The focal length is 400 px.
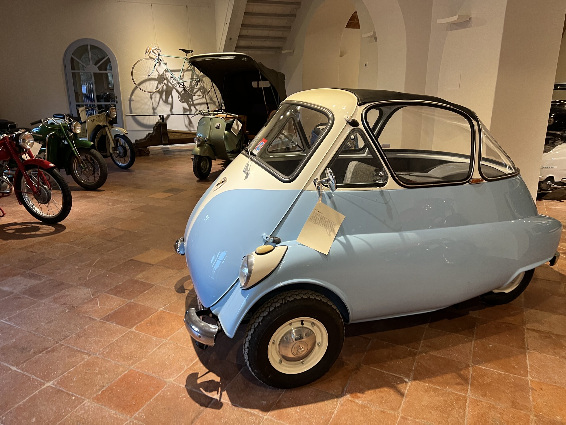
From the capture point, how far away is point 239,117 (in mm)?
8406

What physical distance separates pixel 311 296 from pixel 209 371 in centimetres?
80

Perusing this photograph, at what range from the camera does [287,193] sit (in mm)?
2262

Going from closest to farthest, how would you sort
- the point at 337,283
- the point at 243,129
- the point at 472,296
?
the point at 337,283
the point at 472,296
the point at 243,129

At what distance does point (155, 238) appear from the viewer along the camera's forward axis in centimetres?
445

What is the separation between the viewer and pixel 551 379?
2354mm

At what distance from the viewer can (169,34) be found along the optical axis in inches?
422

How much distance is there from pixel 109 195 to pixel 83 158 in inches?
30.2

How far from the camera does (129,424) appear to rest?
6.61 ft

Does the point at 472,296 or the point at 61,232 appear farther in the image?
the point at 61,232

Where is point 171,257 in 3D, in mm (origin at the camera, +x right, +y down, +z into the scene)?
(-1087, 440, 3963)

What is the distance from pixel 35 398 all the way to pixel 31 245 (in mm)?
2554

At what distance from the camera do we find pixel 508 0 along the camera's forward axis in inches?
171

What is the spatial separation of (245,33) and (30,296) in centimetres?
882

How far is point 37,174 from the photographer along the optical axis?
4832 mm

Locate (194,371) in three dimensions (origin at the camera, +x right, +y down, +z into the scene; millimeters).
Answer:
(-526, 940, 2400)

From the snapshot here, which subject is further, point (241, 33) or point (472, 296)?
point (241, 33)

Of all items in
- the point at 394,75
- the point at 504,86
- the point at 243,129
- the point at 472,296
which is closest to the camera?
the point at 472,296

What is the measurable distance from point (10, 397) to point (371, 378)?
199cm

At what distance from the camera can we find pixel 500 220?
262 cm

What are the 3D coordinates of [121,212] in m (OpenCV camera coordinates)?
(-2.15, 0.00, 5.40)

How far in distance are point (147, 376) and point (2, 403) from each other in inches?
28.7

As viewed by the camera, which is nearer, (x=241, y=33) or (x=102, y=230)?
(x=102, y=230)
